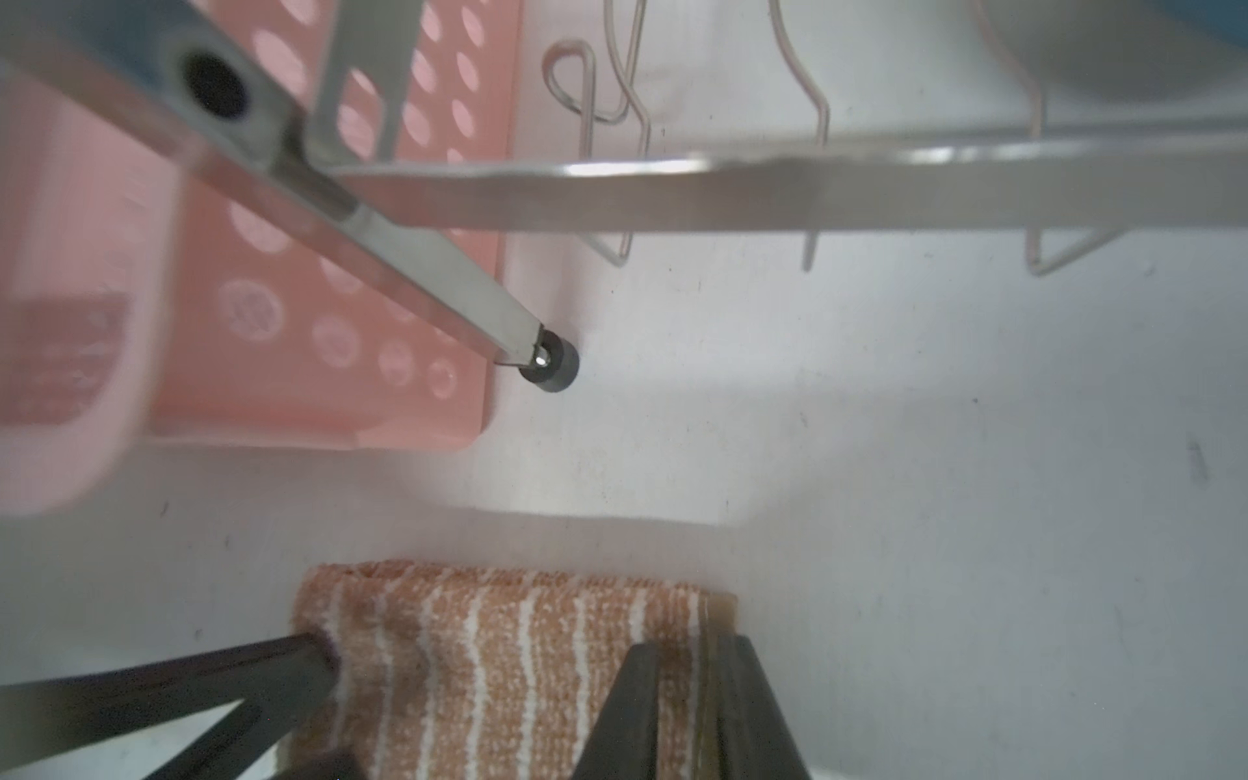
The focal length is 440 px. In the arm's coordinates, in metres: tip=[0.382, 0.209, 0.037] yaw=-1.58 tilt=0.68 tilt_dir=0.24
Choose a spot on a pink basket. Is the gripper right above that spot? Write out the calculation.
Pink basket: pixel (184, 329)
Where the gripper would land: (658, 617)
Error right in the picture ≈ -0.058 m
Error up in the picture ≈ 0.052 m
Picture right, in the arm's axes = (cos(yaw), sin(yaw)) = (cos(-1.58), sin(-1.58)) = (-0.009, -1.000)
Picture up, in the arm's axes = (-sin(yaw), cos(yaw)) = (1.000, -0.009)
Move = error right · picture right + error up · picture up = -0.058 · (-0.009, -1.000) + 0.052 · (1.000, -0.009) = (0.053, 0.058) m
Goal = tip + move = (0.382, 0.209) + (0.053, 0.058) = (0.435, 0.267) m
Length of the move = √(0.053² + 0.058²) = 0.079 m
Lined up (within 0.02 m)? 0.079 ≥ 0.02, so no
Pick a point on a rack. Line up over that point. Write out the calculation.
Rack: pixel (136, 58)
Where the gripper would land: (658, 617)
Error right in the picture ≈ -0.035 m
Error up in the picture ≈ 0.069 m
Picture right, in the arm's axes = (cos(yaw), sin(yaw)) = (cos(-1.58), sin(-1.58)) = (-0.009, -1.000)
Picture up, in the arm's axes = (-sin(yaw), cos(yaw)) = (1.000, -0.009)
Move = error right · picture right + error up · picture up = -0.035 · (-0.009, -1.000) + 0.069 · (1.000, -0.009) = (0.069, 0.034) m
Goal = tip + move = (0.382, 0.209) + (0.069, 0.034) = (0.451, 0.243) m
Length of the move = √(0.069² + 0.034²) = 0.077 m
Lined up to begin with (within 0.02 m)? 0.077 ≥ 0.02, so no
